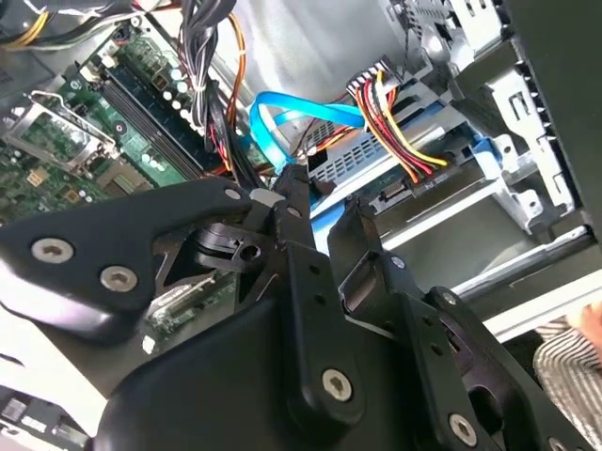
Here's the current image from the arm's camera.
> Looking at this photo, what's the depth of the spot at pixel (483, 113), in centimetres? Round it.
I'd estimate 18 centimetres.
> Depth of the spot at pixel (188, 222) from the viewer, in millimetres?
89 millimetres from the camera.
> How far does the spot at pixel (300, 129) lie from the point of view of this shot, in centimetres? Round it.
I'd say 32 centimetres.
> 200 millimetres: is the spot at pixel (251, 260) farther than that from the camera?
no
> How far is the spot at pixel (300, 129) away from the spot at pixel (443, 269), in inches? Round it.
They're about 6 inches apart.
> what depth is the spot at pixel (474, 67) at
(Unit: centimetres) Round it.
Somewhere near 14 centimetres.
